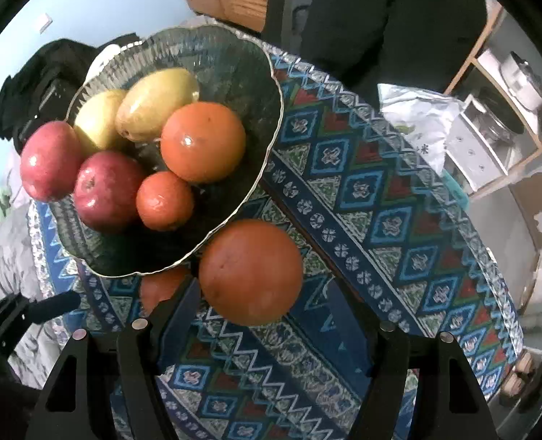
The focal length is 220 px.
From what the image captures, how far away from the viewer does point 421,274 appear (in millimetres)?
142

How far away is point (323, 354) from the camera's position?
14.8cm

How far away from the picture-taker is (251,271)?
0.377ft

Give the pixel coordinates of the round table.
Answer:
[453, 222]

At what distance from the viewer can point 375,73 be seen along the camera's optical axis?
39.1cm

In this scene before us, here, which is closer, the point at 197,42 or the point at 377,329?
the point at 377,329

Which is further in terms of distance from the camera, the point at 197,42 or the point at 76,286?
the point at 197,42

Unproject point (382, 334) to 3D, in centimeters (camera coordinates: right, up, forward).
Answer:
(4.2, -4.2, 6.8)

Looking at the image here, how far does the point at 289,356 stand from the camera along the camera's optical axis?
0.15 m

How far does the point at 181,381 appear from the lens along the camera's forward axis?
14.8 cm

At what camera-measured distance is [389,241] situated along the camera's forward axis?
0.497 feet

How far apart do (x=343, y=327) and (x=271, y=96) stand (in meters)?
0.15

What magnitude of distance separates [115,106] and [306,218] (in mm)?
192

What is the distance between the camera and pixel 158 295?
132 millimetres

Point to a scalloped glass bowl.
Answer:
[268, 63]

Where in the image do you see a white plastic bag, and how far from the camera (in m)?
[420, 117], 0.389 m

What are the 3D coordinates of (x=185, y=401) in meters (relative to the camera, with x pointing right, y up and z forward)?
(-0.076, -0.164, 0.141)

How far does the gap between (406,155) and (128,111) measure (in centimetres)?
21.8

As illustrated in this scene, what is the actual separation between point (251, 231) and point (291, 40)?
576mm

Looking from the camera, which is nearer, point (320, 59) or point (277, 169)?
point (277, 169)
